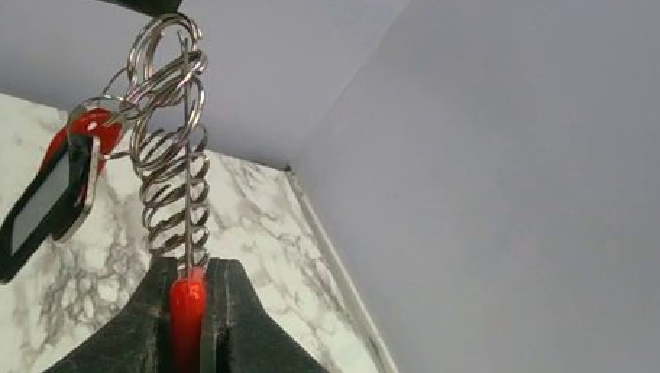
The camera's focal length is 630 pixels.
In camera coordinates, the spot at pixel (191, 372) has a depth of 11 cm.
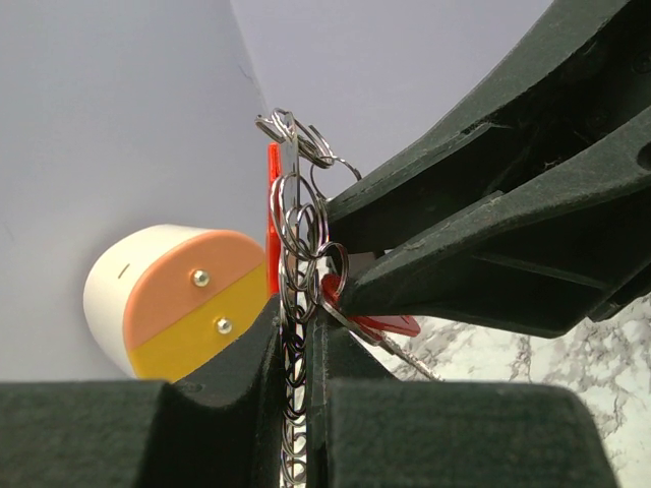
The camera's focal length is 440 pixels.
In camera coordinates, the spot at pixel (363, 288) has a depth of 11 cm.
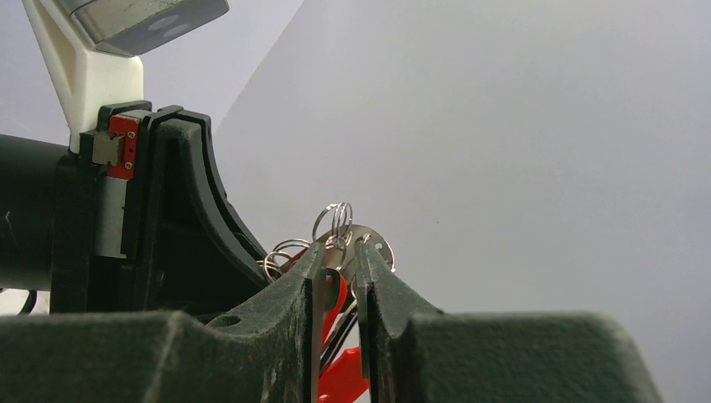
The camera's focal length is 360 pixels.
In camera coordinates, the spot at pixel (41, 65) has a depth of 53 cm.
